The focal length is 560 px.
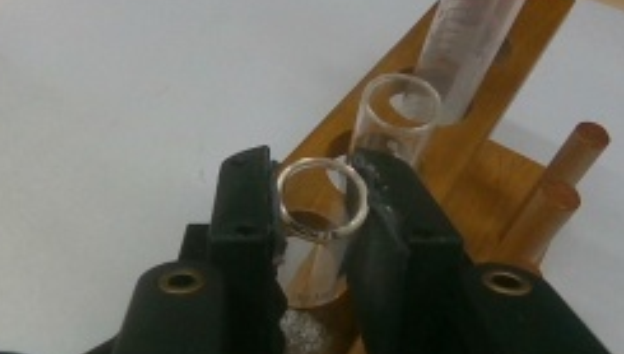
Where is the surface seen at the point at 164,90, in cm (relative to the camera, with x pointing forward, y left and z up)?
(26.0, 7.1, 4.2)

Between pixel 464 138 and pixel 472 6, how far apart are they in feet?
0.107

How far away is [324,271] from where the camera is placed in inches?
3.54

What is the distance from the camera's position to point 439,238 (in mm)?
76

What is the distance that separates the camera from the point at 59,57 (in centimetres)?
26.7

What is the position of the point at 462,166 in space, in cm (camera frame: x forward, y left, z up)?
(13.2, -3.4, 0.2)

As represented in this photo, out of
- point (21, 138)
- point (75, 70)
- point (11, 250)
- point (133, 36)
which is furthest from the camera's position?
point (133, 36)

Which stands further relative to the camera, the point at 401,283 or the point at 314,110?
the point at 314,110

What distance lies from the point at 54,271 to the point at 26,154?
0.062 meters

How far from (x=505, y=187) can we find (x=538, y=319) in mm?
162

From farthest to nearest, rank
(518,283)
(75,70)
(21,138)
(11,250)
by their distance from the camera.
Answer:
(75,70) → (21,138) → (11,250) → (518,283)

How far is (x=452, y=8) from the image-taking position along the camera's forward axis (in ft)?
0.407

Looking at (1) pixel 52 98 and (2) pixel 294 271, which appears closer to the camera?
(2) pixel 294 271

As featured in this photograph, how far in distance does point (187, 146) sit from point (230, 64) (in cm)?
5.9

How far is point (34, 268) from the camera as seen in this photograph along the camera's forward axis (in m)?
0.193

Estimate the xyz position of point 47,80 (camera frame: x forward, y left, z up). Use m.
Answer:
(0.256, 0.128, 0.047)

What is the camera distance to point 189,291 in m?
0.069

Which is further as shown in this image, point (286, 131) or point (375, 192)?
point (286, 131)

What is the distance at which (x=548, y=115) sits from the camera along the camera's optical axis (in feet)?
0.905

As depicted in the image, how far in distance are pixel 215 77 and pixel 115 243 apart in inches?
4.05

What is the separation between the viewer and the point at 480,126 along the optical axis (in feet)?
0.466

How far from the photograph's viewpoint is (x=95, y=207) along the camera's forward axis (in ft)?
0.698

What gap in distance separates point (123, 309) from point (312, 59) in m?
0.159
